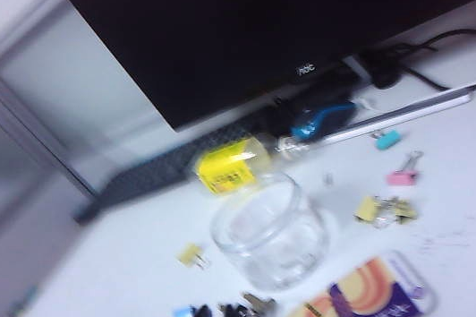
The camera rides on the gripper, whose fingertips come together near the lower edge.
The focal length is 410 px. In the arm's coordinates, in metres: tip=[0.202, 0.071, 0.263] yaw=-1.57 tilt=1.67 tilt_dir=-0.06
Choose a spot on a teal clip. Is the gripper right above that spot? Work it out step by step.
Teal clip: at (386, 139)
Spot straight below the gripper: below the image
Error right in the image ≈ 0.071 m
Error up in the image ≈ 0.352 m
Image right, in the arm's axes = (cos(yaw), sin(yaw)) = (cos(-1.57), sin(-1.57)) = (0.001, -1.000)
Image up, in the arm's axes = (-sin(yaw), cos(yaw)) = (1.000, 0.001)
Move = error right × image right + error up × image up = 0.071 × (0.001, -1.000) + 0.352 × (1.000, 0.001) = (0.352, -0.071) m
Target = tip + move = (0.202, 0.071) + (0.352, -0.071) = (0.554, 0.000) m
Distance to move = √(0.352² + (-0.071)²) = 0.359 m
Lined up (within 0.02 m)? 0.359 ≥ 0.02, so no
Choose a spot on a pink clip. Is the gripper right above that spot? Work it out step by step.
Pink clip: at (402, 177)
Spot straight below the gripper: below the image
Error right in the image ≈ 0.063 m
Error up in the image ≈ 0.281 m
Image right, in the arm's axes = (cos(yaw), sin(yaw)) = (cos(-1.57), sin(-1.57)) = (0.001, -1.000)
Image up, in the arm's axes = (-sin(yaw), cos(yaw)) = (1.000, 0.001)
Move = error right × image right + error up × image up = 0.063 × (0.001, -1.000) + 0.281 × (1.000, 0.001) = (0.281, -0.063) m
Target = tip + move = (0.202, 0.071) + (0.281, -0.063) = (0.483, 0.008) m
Distance to move = √(0.281² + (-0.063)²) = 0.288 m
Lined up (within 0.02 m)? 0.288 ≥ 0.02, so no
